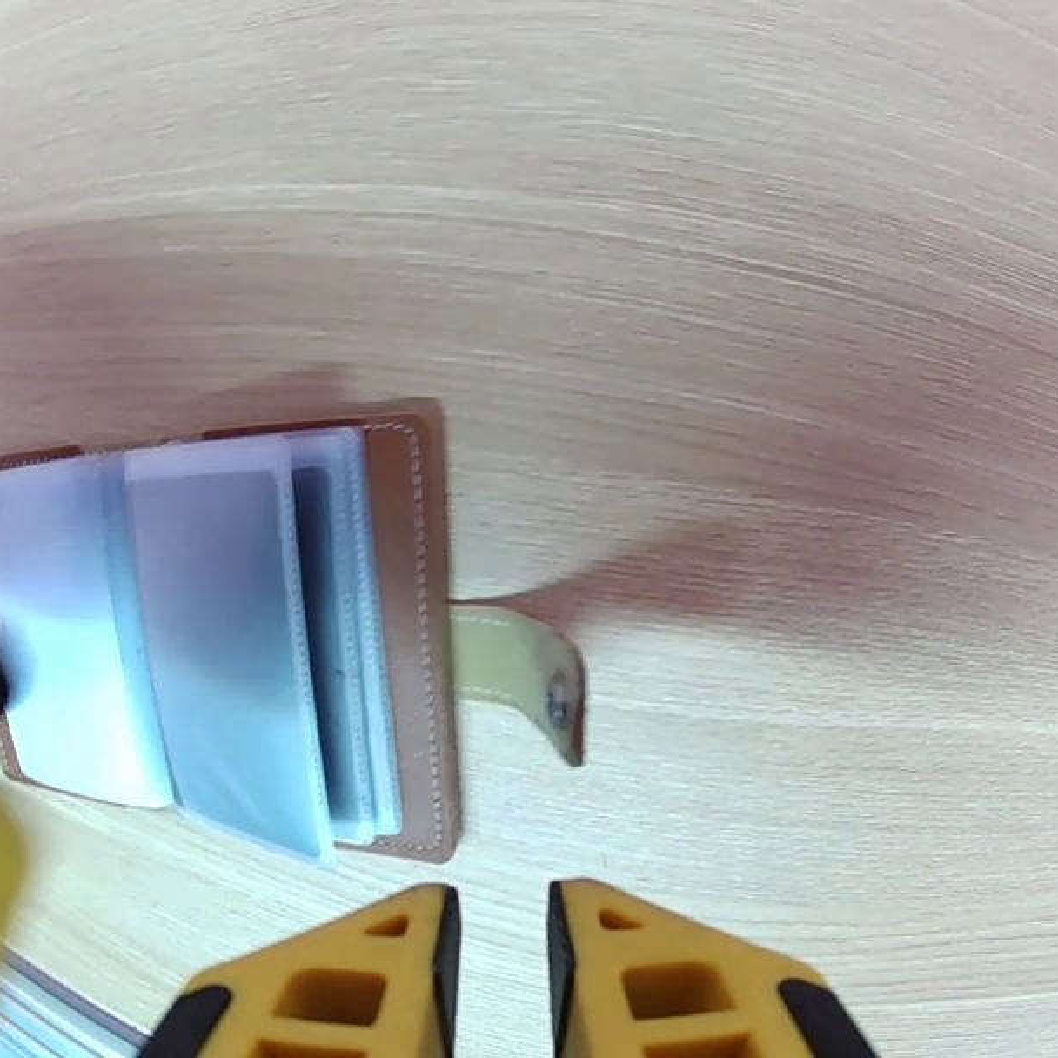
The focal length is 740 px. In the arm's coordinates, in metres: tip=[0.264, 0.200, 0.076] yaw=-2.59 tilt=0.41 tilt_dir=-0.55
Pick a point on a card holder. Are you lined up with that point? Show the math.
Card holder: at (211, 627)
Spot straight below the gripper: (567, 731)
Gap right in the picture ≈ -0.079 m
Gap up in the picture ≈ 0.023 m
Picture right, in the arm's axes = (cos(yaw), sin(yaw)) = (cos(-2.59), sin(-2.59)) = (-0.852, -0.524)
Picture up, in the arm's axes = (-sin(yaw), cos(yaw)) = (0.524, -0.852)
Move = gap right × picture right + gap up × picture up = -0.079 × (-0.852, -0.524) + 0.023 × (0.524, -0.852) = (0.079, 0.022) m
Goal = tip + move = (0.264, 0.200) + (0.079, 0.022) = (0.343, 0.222) m
Length of the move = √(0.079² + 0.022²) = 0.082 m
Lined up (within 0.02 m)? 0.082 ≥ 0.02, so no
